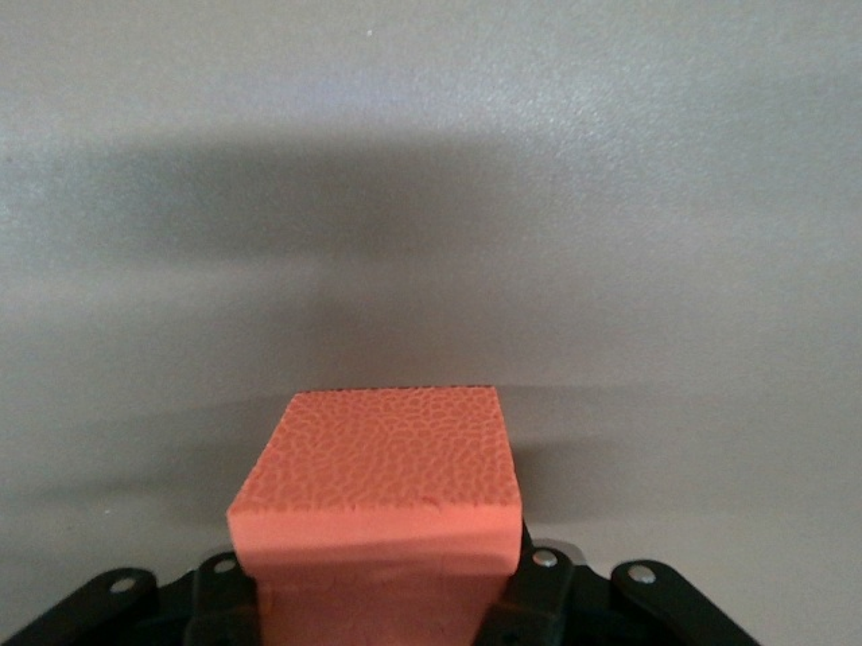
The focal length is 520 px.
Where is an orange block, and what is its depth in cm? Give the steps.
Pixel: (375, 512)
Edges: (228, 516), (520, 516)
Span in the image = 520 − 228 = 292 px
Actual span ≈ 6.1 cm
Depth = focal length × actual span / span in the image = 520 × 6.1 / 292 = 10.9 cm
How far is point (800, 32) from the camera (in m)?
0.118
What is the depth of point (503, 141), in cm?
12.5
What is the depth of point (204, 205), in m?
0.131
